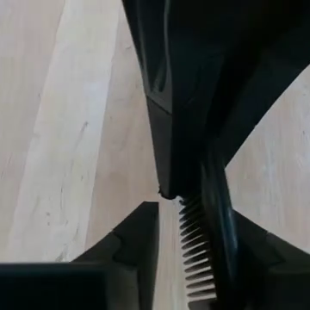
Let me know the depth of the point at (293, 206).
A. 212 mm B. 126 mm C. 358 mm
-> A
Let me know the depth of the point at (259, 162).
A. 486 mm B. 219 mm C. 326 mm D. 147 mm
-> B
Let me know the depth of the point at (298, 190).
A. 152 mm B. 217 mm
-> B
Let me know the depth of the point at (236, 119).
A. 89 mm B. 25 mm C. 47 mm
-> A
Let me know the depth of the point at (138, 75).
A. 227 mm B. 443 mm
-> A
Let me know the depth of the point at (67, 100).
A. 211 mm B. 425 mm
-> A
